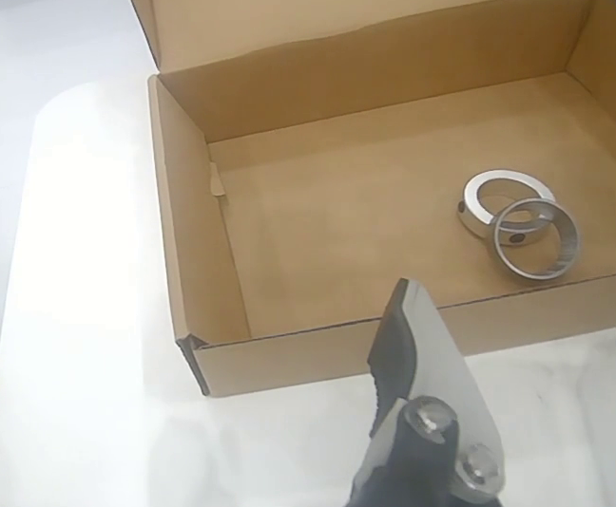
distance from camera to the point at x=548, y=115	15 in
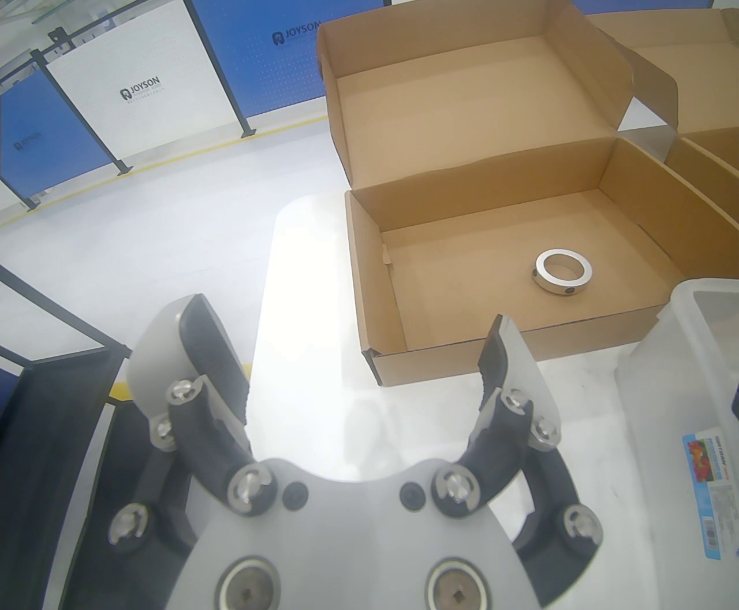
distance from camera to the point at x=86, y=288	68 in
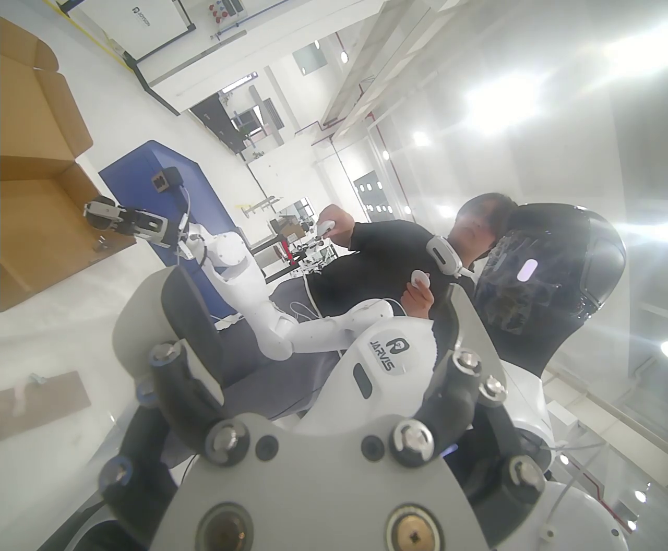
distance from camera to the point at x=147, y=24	112 in
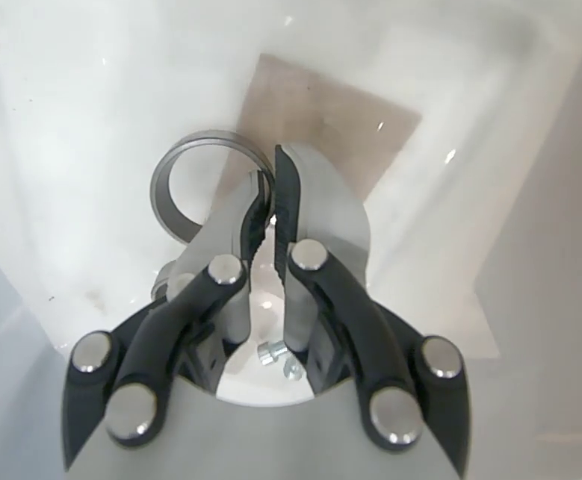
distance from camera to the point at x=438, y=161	6 in
